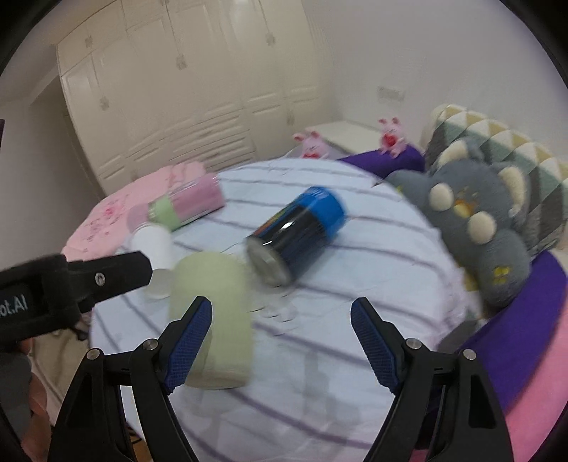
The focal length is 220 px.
Q1. If you stood in front of the camera facing into its lens, which hand would be on the side of the grey plush toy: left or right?
A1. Left.

Q2. Would nudging the camera rightward bring the grey plush toy closer to the middle of the view?
A2. Yes.

